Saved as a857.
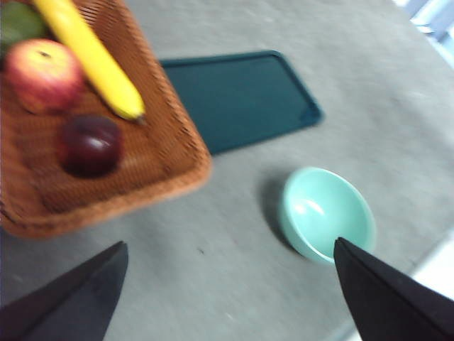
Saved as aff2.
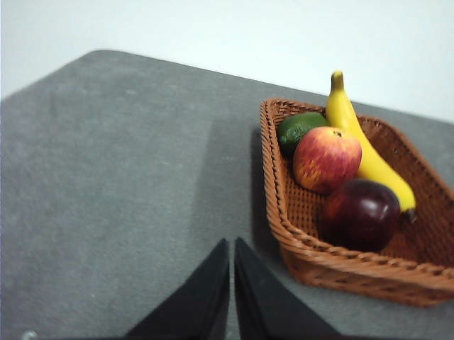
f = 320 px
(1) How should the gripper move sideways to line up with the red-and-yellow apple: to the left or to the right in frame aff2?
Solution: right
